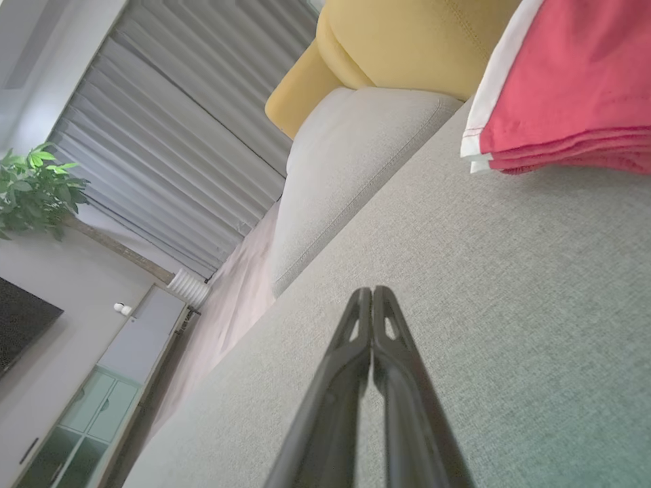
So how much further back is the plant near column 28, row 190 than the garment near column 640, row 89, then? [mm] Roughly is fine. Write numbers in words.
two thousand nine hundred eighty-eight millimetres

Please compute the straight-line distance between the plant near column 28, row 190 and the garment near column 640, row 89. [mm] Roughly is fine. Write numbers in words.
four thousand six millimetres

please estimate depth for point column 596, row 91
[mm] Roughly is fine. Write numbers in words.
one hundred forty-two millimetres

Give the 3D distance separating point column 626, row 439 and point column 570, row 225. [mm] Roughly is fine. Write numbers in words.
one hundred eight millimetres

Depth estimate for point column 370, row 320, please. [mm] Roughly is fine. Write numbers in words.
eighty-six millimetres

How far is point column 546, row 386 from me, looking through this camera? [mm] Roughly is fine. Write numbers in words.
one hundred thirty-one millimetres

